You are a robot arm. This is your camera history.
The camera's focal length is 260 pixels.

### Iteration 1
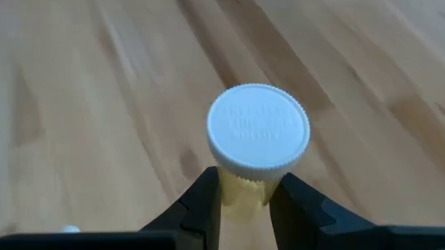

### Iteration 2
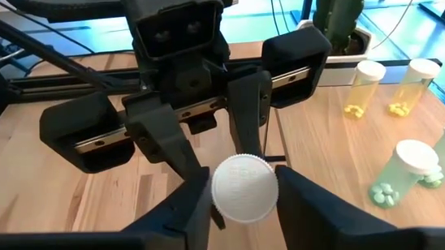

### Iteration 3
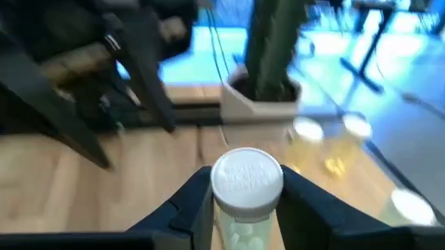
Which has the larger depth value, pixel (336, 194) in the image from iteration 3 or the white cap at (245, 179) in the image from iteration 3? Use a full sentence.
Measured from the camera, the farther of pixel (336, 194) in the image from iteration 3 and the white cap at (245, 179) in the image from iteration 3 is pixel (336, 194) in the image from iteration 3.


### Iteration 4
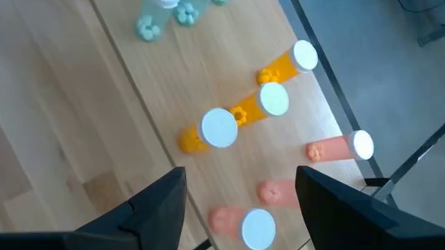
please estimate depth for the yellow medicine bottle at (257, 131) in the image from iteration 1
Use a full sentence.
The yellow medicine bottle at (257, 131) in the image from iteration 1 appears at a camera distance of 2.6 in.

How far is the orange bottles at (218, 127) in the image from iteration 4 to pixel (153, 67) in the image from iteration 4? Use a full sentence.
The segment joining the orange bottles at (218, 127) in the image from iteration 4 and pixel (153, 67) in the image from iteration 4 has a length of 3.7 in.

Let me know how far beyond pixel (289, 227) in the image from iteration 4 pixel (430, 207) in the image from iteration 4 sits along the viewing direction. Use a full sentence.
The difference in camera distance, pixel (430, 207) in the image from iteration 4 minus pixel (289, 227) in the image from iteration 4, is 70.9 in.

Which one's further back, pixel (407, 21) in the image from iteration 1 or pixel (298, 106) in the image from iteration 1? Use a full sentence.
Of pixel (407, 21) in the image from iteration 1 and pixel (298, 106) in the image from iteration 1, the camera is farther from pixel (407, 21) in the image from iteration 1.

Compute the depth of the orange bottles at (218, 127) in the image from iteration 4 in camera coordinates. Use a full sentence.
From the lens, the orange bottles at (218, 127) in the image from iteration 4 is about 6.9 in away.

